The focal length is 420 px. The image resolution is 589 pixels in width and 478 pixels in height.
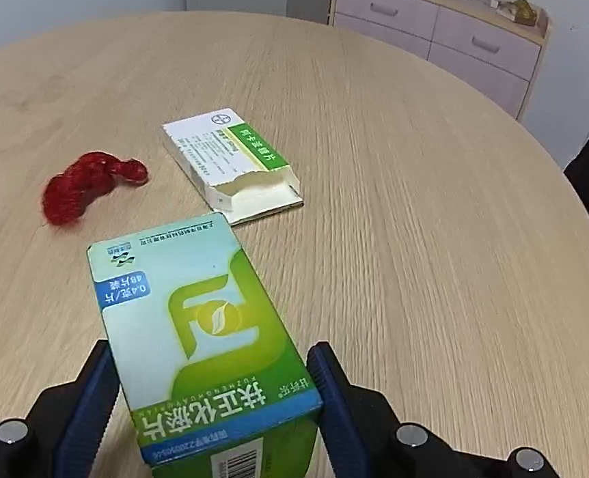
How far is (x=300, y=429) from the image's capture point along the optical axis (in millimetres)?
100

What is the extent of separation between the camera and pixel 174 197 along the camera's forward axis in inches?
10.97

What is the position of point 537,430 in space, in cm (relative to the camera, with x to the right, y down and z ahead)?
(13.8, 10.1, 18.6)

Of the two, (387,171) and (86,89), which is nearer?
(387,171)

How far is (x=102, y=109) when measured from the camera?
1.185 ft

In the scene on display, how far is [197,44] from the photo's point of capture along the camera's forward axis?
51.3cm

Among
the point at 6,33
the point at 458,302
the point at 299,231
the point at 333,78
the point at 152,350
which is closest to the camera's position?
the point at 152,350

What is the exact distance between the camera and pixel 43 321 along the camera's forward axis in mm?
193

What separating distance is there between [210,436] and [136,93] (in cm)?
38.5

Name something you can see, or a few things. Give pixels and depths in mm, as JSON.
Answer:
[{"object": "green box", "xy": [208, 343], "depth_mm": 106}, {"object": "torn white box", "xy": [234, 161], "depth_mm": 280}, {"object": "red tassel", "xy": [87, 182], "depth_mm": 251}]

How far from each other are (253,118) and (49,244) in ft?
0.695

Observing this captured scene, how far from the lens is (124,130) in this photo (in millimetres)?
336

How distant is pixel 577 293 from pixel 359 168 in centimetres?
20.1

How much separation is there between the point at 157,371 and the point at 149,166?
234 mm

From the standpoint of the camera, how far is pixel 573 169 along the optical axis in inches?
27.62

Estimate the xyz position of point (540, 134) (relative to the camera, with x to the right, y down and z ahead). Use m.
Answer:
(1.186, -0.488, 1.711)

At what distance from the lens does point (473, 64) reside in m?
1.301

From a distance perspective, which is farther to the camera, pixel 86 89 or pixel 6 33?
pixel 6 33
